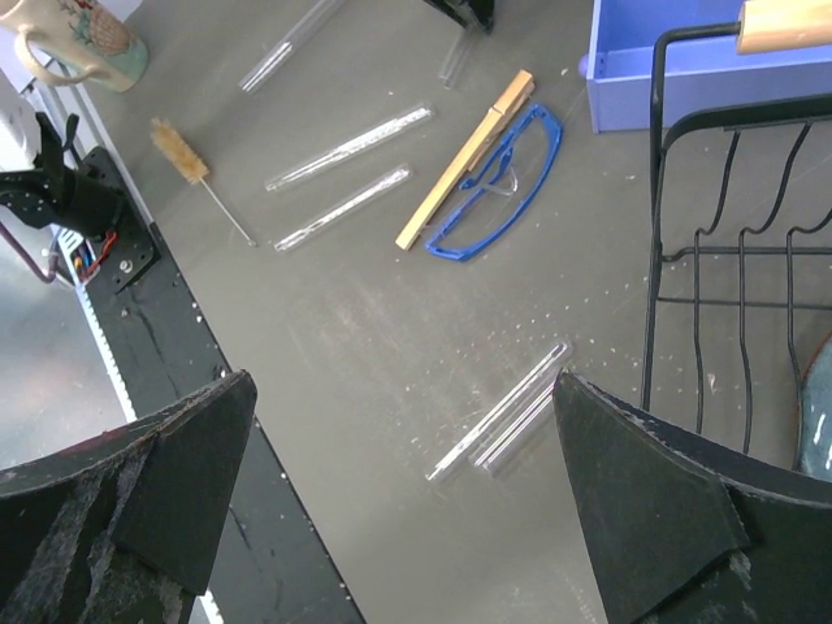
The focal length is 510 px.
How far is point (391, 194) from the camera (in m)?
0.462
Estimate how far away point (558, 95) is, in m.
0.423
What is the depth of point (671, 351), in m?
0.353
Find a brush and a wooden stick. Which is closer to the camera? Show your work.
Brush: pixel (169, 142), depth: about 55.7 cm
Wooden stick: pixel (521, 87), depth: about 41.7 cm
Comparison: 41.7 < 55.7
Answer: wooden stick
